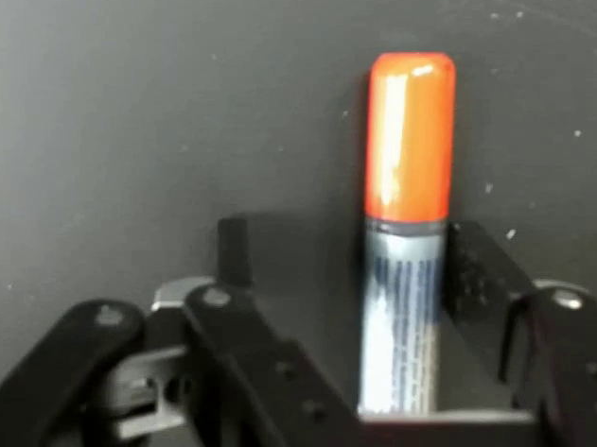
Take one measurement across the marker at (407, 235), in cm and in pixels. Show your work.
Physical size ≈ 1.7 cm
Endpoints: (366, 234), (445, 237)
Apparent size = √((445 - 366)² + (237 - 234)²) = 79 px
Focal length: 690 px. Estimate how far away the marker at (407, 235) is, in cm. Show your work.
Depth = focal length · physical size / apparent size = 690 · 1.7 / 79 = 14.8 cm
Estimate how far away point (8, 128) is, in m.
0.164
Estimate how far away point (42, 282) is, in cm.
17.3
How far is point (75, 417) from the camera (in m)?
0.096
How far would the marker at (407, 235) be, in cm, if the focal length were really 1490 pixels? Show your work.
Depth = focal length · physical size / apparent size = 1490 · 1.7 / 79 = 32.1 cm
